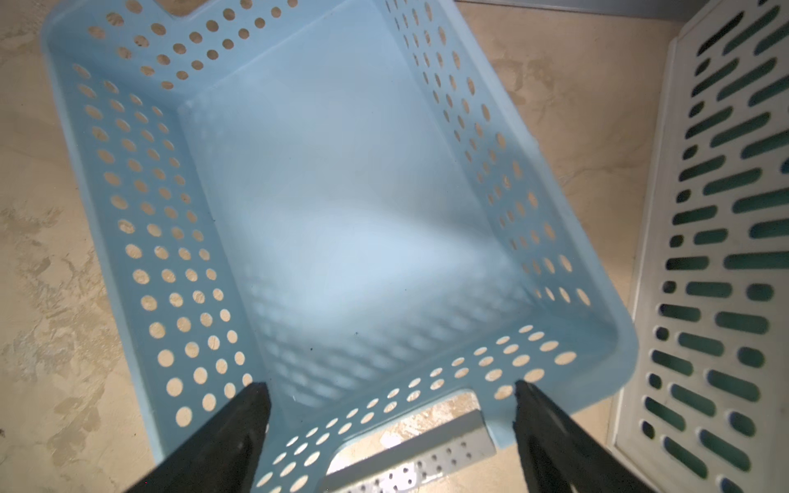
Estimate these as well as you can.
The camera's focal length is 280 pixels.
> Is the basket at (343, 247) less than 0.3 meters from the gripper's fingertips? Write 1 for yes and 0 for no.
1
